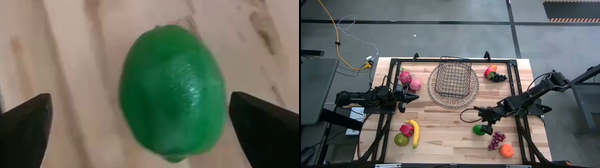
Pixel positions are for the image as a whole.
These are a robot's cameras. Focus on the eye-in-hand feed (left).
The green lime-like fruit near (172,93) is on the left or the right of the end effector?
Right
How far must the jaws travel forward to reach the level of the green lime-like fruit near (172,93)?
1.3in
